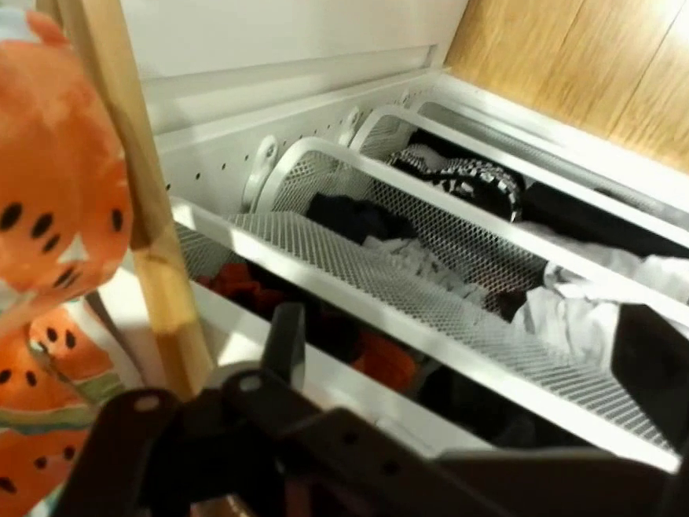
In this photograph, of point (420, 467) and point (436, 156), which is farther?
point (436, 156)

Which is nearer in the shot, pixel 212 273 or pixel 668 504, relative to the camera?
pixel 668 504

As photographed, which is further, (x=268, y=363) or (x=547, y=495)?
(x=268, y=363)

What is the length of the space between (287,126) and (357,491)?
1.460 feet

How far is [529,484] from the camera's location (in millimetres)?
89

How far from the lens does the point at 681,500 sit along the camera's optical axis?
0.244ft

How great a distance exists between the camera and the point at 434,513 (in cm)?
7.3

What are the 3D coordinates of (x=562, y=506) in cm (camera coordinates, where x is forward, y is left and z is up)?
(8.4, -3.2, -3.6)

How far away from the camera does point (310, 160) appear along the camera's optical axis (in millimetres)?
499

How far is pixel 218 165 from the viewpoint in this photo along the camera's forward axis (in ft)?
1.388

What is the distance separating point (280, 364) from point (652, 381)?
89mm

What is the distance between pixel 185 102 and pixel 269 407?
328 millimetres

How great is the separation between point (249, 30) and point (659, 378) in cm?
37.7

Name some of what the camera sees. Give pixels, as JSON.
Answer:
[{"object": "wooden bar", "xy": [134, 170]}]

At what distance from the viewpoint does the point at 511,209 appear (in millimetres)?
593

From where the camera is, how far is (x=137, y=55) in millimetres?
333

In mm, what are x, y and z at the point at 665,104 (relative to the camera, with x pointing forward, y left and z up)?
(855, -477, 230)

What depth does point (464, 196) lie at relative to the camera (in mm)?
607
